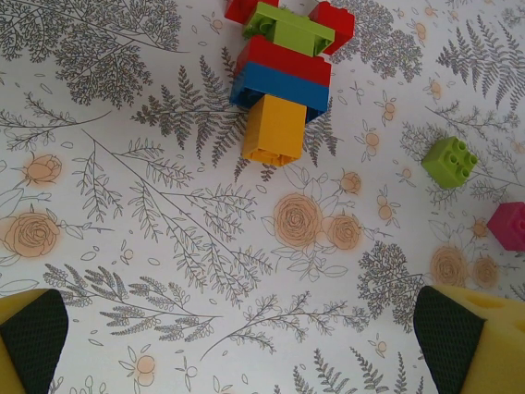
Gust hitting the magenta brick at (507,222) on its centre-facing side: would it move right or left in the photo? Right.
The green brick at (449,163) should sit in the middle of the final image. Trimming is not allowed, only adding canvas: which side, right or left? Right.
Starting from the centre of the picture, which direction leads away from the green brick at (449,163), right or left? Left.
To close the sideways distance to the magenta brick at (507,222), should the arm shift right or left as seen by the wrist camera? Right.
